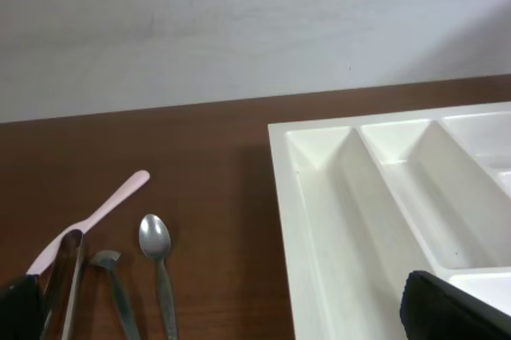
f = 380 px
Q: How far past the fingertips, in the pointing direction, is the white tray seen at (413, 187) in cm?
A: Moving straight along its axis, the tool tip reaches the level of the white tray seen at (413, 187) after 25.9 centimeters.
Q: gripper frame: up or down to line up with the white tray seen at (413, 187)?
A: In the gripper's frame, the vertical direction toward the white tray seen at (413, 187) is down.
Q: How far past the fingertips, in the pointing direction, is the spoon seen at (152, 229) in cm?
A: Moving straight along its axis, the tool tip reaches the level of the spoon seen at (152, 229) after 20.0 centimeters.
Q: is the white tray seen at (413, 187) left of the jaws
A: No
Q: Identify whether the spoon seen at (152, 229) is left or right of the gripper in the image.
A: Compared with the jaws, the spoon seen at (152, 229) is off to the left.
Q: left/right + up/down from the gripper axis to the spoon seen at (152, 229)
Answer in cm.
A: Aligning the claw with the spoon seen at (152, 229) in gripper coordinates takes 6.4 centimeters to the left and 12.8 centimeters down.
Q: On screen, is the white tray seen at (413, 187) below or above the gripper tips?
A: The white tray seen at (413, 187) appears above the gripper tips in the shot.
